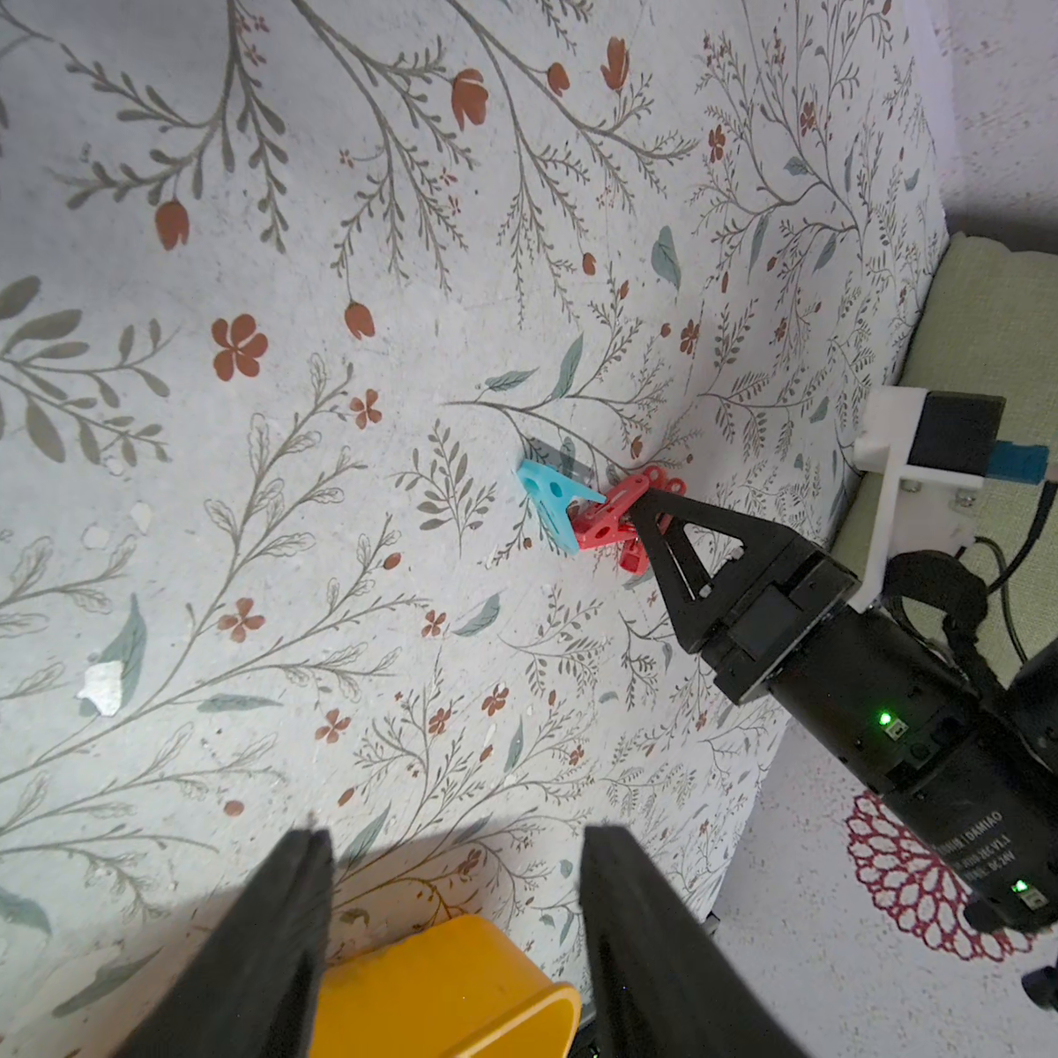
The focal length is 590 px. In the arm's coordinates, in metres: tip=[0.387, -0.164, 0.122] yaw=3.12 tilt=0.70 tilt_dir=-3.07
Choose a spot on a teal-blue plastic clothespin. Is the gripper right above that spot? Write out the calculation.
Teal-blue plastic clothespin: at (550, 490)
Spot straight below the gripper: (217, 574)
Gap right in the image ≈ 0.135 m
Gap up in the image ≈ -0.004 m
Image right, in the arm's axes = (cos(yaw), sin(yaw)) = (cos(3.12), sin(3.12)) = (-1.000, 0.022)
Image up, in the arm's axes = (-sin(yaw), cos(yaw)) = (-0.022, -1.000)
Move = gap right × image right + gap up × image up = 0.135 × (-1.000, 0.022) + (-0.004) × (-0.022, -1.000) = (-0.135, 0.007) m
New position = tip + move = (0.387, -0.164) + (-0.135, 0.007) = (0.252, -0.157) m
Length of the move = √((-0.135)² + 0.007²) = 0.135 m
Lined up (within 0.02 m)? 0.135 ≥ 0.02, so no
